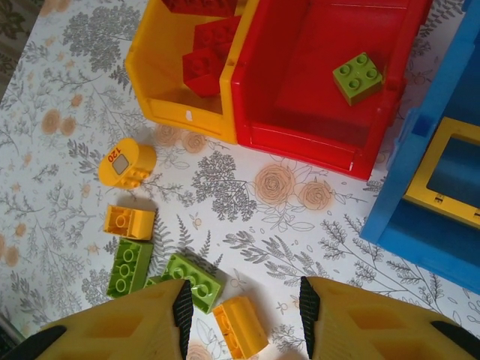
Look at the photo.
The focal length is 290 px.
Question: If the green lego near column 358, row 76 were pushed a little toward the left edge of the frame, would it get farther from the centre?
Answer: no

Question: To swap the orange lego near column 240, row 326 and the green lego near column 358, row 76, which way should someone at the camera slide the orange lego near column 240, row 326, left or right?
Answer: right

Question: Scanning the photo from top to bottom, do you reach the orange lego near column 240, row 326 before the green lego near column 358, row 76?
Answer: no

